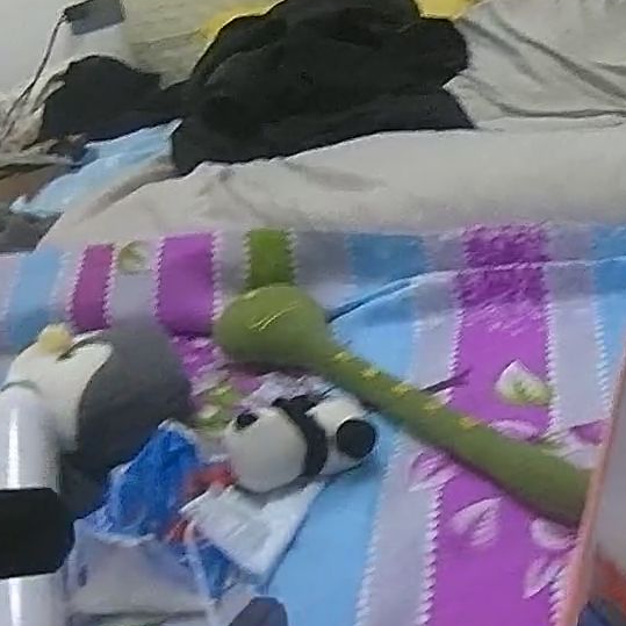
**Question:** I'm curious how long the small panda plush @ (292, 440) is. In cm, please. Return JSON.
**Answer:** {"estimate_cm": 10.3}

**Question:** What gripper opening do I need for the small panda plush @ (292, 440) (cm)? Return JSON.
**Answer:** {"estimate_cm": 5.9}

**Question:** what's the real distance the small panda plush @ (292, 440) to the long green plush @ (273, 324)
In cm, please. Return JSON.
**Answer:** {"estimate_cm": 18.9}

